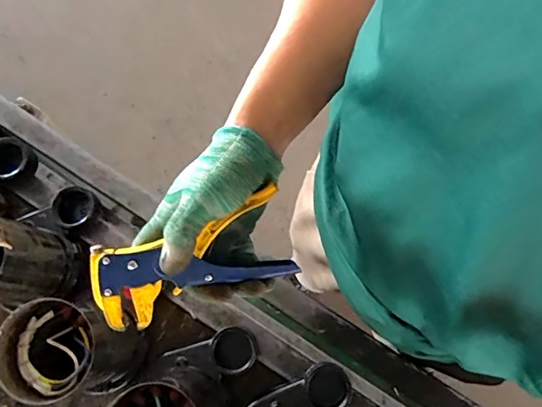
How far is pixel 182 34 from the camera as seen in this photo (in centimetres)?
162.0

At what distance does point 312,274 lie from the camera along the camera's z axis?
729 millimetres

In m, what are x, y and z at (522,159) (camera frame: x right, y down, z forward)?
(0.119, -0.021, 0.224)

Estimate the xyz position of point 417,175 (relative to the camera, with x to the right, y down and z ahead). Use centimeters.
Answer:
(9.6, -1.8, 30.9)

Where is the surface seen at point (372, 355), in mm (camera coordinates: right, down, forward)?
(125, 188, 584)

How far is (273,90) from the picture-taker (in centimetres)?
40.0

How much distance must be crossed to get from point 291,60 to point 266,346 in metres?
0.357

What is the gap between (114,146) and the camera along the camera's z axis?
4.694 ft

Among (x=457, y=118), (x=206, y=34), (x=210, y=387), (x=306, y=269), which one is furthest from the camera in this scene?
(x=206, y=34)

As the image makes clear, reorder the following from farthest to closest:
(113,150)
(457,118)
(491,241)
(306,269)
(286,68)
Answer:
1. (113,150)
2. (306,269)
3. (286,68)
4. (491,241)
5. (457,118)

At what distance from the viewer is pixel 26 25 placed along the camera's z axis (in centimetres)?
152.1

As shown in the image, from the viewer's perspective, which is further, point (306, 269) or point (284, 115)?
point (306, 269)

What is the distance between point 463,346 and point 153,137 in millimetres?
1247

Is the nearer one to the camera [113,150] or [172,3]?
[113,150]

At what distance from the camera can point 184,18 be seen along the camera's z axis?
5.361 feet

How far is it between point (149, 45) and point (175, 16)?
142 millimetres

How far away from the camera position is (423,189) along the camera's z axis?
31.3 centimetres

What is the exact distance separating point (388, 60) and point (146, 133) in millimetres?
1288

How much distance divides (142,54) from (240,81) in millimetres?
342

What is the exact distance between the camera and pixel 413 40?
24.2 cm

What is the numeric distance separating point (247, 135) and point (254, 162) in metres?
0.023

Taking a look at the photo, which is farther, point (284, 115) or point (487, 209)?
point (284, 115)

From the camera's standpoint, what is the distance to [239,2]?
164.5 centimetres
